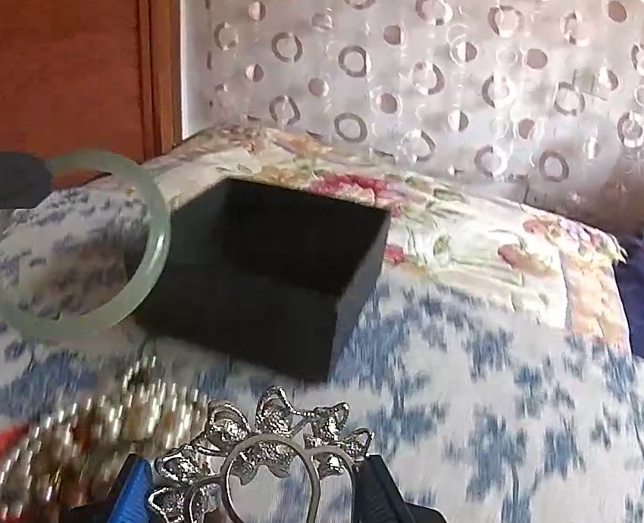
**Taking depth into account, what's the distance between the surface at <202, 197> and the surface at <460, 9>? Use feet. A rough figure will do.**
~6 ft.

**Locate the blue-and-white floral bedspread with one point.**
<523, 446>

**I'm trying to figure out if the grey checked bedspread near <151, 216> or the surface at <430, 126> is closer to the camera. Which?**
I can't tell, because I don't see any grey checked bedspread.

